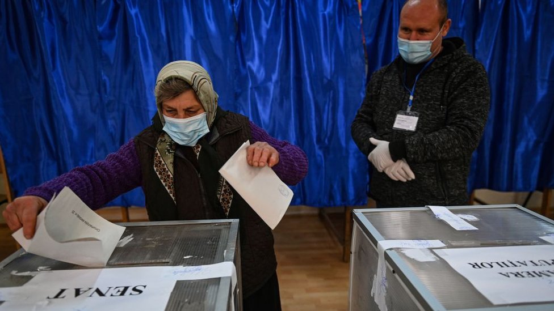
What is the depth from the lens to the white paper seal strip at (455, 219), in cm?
88.4
